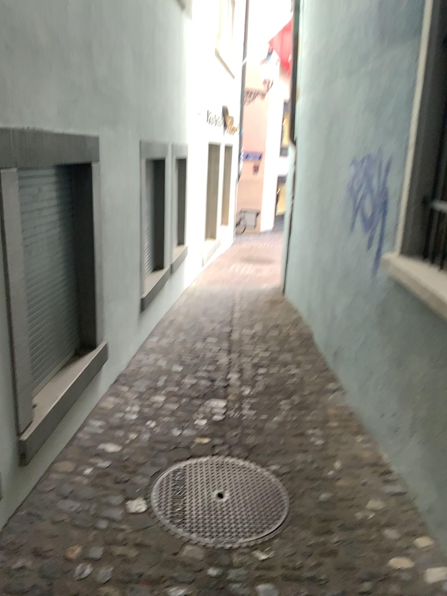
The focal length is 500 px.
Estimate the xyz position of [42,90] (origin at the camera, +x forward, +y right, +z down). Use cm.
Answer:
(219, -80, -89)

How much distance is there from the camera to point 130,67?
3.79 meters

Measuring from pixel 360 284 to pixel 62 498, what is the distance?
2.31 metres

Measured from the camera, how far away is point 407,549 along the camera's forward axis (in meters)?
2.12

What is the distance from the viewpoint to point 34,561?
1.93 m

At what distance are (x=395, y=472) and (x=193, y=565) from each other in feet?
3.84

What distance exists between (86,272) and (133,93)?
5.56 feet

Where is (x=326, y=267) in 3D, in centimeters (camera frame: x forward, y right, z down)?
(457, 95, -22)

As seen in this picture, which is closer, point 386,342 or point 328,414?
point 386,342

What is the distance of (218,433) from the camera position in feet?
10.2

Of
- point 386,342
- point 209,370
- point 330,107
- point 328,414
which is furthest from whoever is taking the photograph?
point 330,107

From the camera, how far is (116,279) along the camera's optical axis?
3.71m

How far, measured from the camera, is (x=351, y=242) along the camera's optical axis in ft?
12.3

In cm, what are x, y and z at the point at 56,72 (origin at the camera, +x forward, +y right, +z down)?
(233, -78, -103)

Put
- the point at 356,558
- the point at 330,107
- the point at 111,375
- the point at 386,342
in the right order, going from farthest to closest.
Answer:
the point at 330,107, the point at 111,375, the point at 386,342, the point at 356,558

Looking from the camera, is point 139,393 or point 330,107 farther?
point 330,107

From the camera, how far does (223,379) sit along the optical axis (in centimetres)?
394

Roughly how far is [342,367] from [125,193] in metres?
2.13

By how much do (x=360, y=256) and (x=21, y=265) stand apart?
2321 mm

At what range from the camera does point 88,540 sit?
210 centimetres

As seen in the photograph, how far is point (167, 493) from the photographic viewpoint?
2.43 meters

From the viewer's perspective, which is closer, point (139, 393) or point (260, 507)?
point (260, 507)

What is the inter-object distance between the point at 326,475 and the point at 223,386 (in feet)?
4.11
